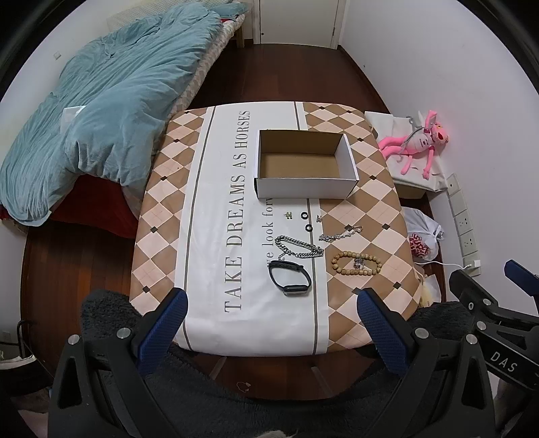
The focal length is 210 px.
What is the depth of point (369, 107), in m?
1.189
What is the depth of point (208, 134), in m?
0.459
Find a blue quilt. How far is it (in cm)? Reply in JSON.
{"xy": [122, 122], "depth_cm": 32.9}
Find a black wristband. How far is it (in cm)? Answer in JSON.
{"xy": [292, 289], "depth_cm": 33.0}
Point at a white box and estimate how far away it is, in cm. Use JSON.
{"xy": [302, 164], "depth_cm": 42.3}
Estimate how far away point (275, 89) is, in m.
1.219
